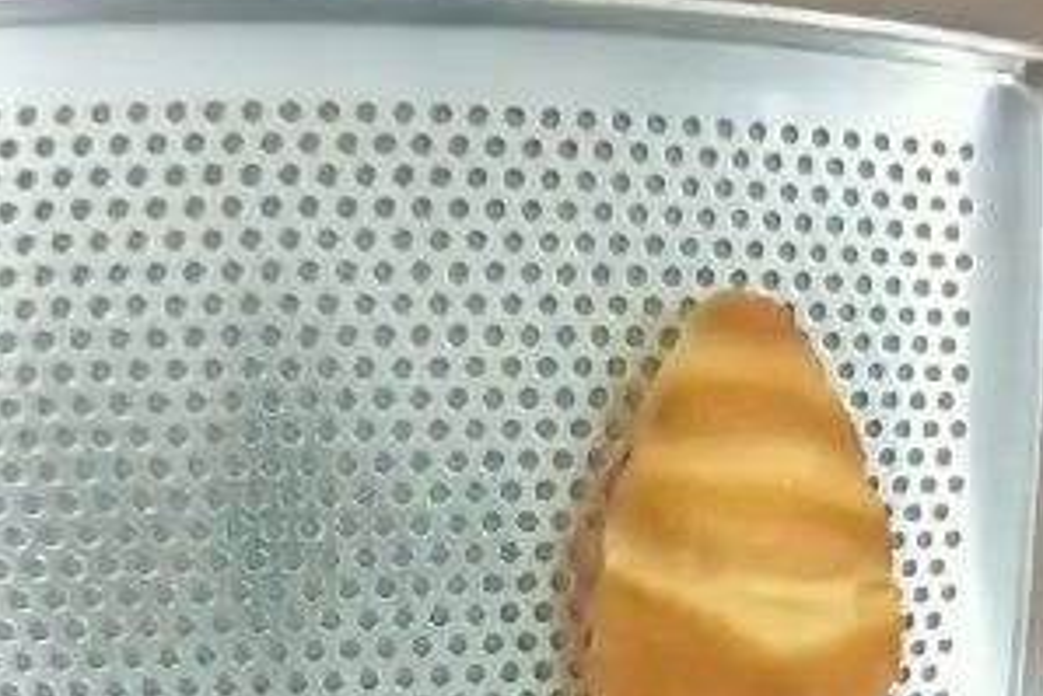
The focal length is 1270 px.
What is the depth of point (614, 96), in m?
0.272
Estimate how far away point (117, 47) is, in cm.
24.8
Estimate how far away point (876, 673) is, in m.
0.259
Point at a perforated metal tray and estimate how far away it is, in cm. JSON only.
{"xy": [33, 428], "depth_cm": 25.6}
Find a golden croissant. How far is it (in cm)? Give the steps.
Pixel: (740, 662)
Edge pixels: (592, 595), (896, 644)
Span in pixels = sqrt((896 - 592)^2 + (644 - 595)^2) = 308 px
True span: about 6.5 cm
Depth = focal length * true span / span in pixels = 1270 * 6.5 / 308 = 26.8 cm
